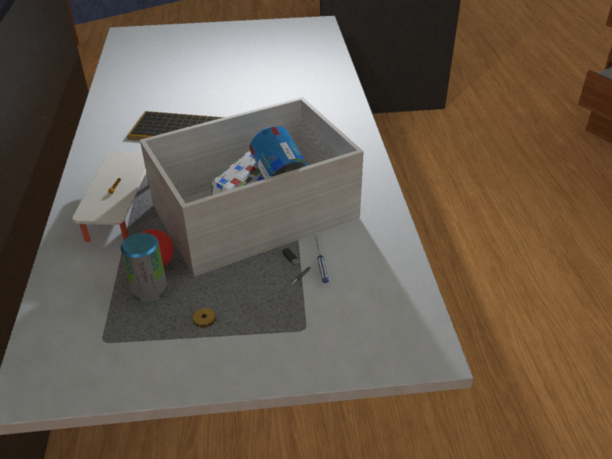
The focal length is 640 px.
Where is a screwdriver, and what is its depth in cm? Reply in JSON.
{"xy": [322, 265], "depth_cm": 124.2}
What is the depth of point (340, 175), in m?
1.275
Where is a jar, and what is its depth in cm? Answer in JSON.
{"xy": [275, 152], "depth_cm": 123.2}
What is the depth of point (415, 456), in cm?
159.7
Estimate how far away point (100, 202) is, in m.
1.308
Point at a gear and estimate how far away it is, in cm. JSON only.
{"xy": [206, 320], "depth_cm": 113.9}
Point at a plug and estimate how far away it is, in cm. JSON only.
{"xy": [290, 256], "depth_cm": 126.8}
